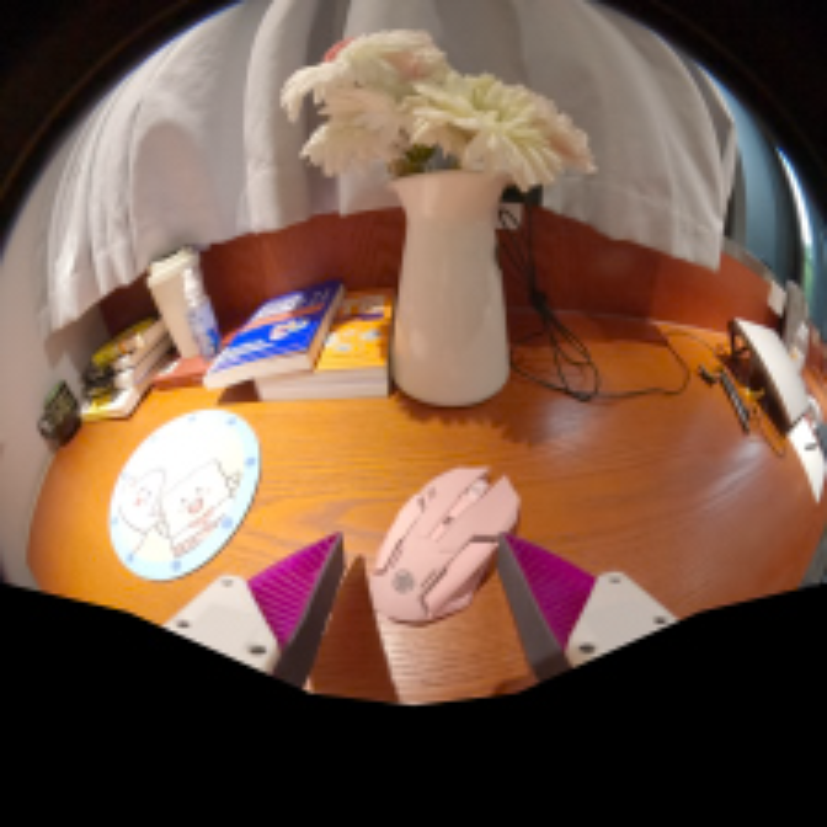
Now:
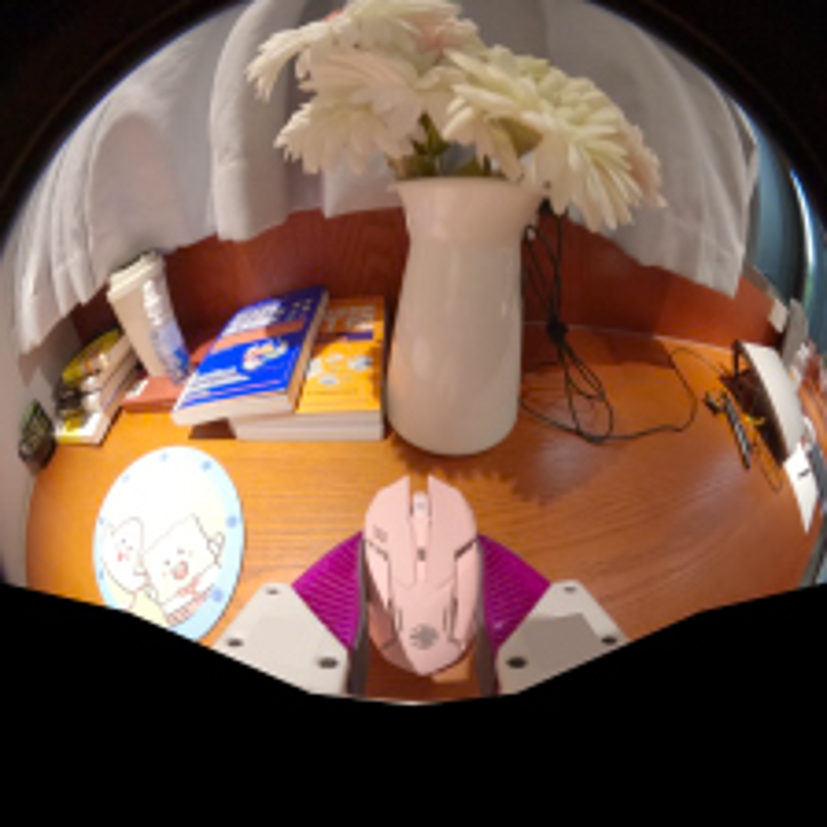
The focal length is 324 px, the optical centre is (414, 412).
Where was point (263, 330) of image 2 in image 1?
[288, 313]
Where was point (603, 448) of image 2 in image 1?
[592, 405]
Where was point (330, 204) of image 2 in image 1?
[344, 204]
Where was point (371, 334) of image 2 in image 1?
[381, 314]
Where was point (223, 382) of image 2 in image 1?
[251, 350]
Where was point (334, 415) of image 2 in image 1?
[346, 373]
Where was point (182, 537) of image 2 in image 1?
[202, 478]
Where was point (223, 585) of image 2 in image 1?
[234, 514]
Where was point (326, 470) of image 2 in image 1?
[338, 420]
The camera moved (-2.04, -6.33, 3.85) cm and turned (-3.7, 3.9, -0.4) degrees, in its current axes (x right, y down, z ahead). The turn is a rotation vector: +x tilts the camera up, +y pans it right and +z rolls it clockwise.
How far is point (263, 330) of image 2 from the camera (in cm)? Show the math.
In image 1: (288, 313)
Lens distortion: too large to triangulate
Depth by eye: about 33.4 cm
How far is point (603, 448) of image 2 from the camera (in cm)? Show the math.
In image 1: (592, 405)
Lens distortion: too large to triangulate
Depth by eye: about 28.5 cm
